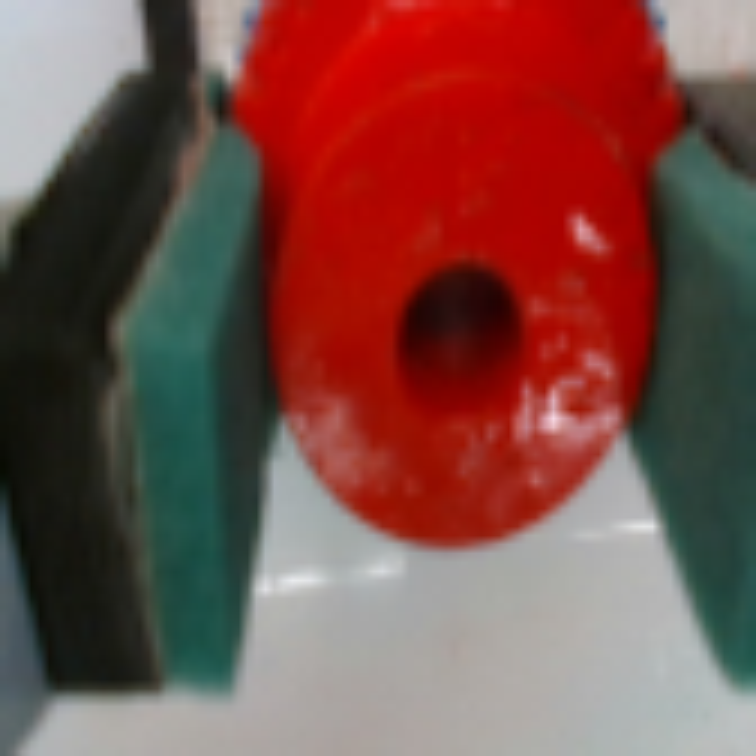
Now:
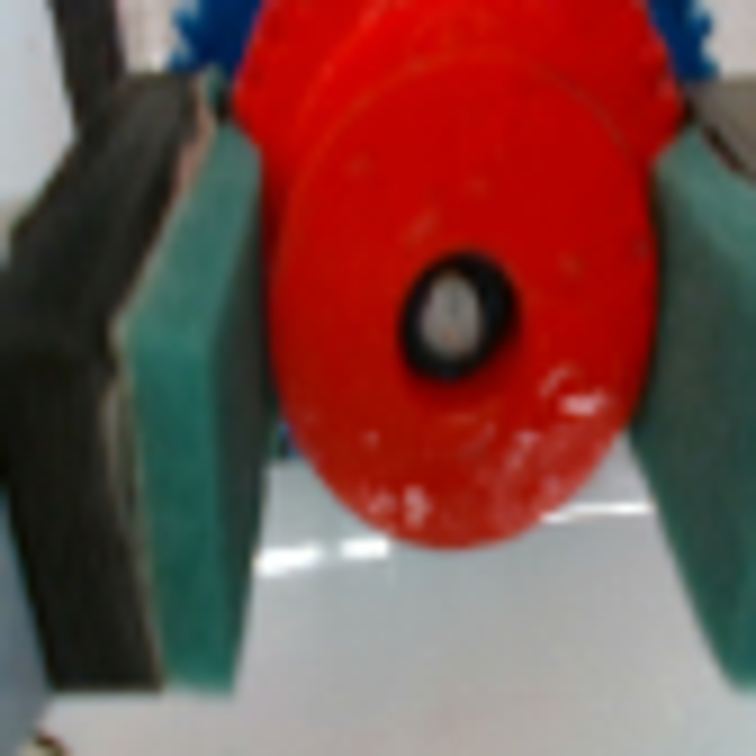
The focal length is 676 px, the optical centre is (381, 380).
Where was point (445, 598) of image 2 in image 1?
[477, 607]
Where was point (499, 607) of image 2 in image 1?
[529, 614]
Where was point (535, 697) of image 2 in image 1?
[563, 701]
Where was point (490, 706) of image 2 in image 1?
[519, 711]
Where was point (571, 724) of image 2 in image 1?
[597, 726]
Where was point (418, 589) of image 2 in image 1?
[450, 599]
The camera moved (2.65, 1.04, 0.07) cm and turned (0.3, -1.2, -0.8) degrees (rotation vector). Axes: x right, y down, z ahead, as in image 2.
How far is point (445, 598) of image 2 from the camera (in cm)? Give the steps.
Same point in image 1: (477, 607)
Lens distortion: too large to triangulate
Estimated depth: about 40.4 cm
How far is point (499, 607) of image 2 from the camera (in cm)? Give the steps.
Same point in image 1: (529, 614)
Lens distortion: too large to triangulate
Estimated depth: about 40.6 cm
